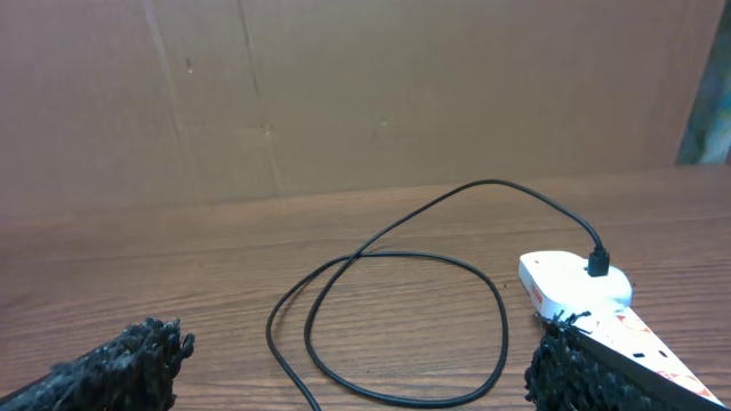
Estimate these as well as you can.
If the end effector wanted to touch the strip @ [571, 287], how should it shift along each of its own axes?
165 mm right, 110 mm down, 167 mm forward.

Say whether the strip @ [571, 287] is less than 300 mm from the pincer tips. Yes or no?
Yes.

